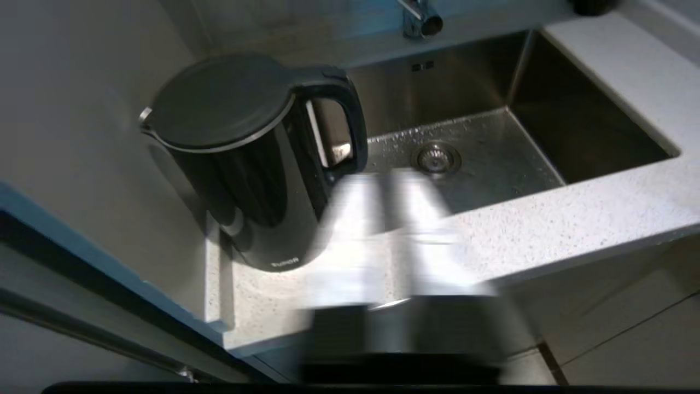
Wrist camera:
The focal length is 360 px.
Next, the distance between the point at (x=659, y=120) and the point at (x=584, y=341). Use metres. That's roughly 0.595 m.
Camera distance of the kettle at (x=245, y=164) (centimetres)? I'd say 30.7 cm.
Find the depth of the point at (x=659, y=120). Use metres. Looks like 0.543 m.
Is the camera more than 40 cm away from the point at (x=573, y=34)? Yes.
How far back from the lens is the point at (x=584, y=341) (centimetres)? Depth: 87.9 cm.
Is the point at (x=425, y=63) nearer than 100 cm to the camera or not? Yes.
